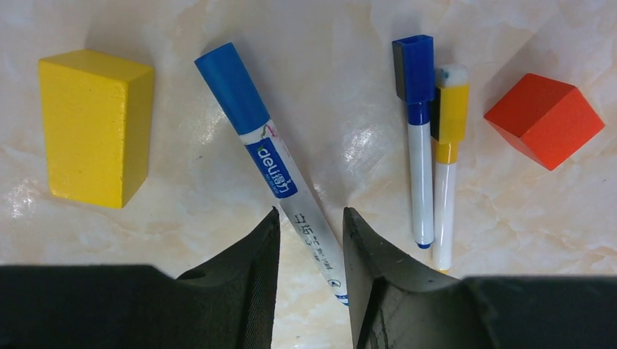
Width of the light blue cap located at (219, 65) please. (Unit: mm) 14 millimeters
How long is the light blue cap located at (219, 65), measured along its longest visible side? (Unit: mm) 31 millimeters
